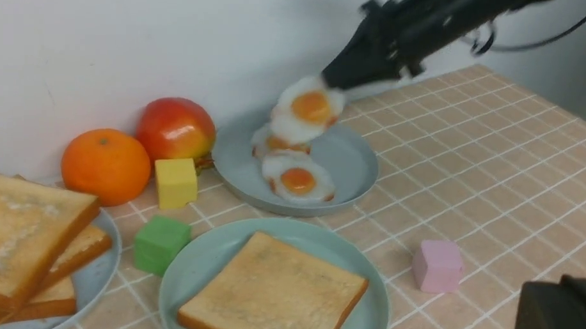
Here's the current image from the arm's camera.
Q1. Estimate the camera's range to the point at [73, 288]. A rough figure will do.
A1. around 18 inches

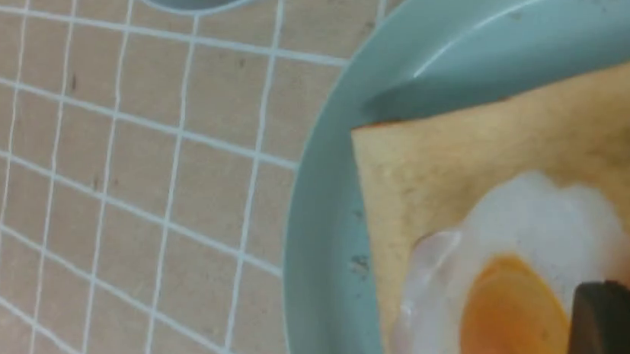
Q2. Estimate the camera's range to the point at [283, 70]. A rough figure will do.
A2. around 10 inches

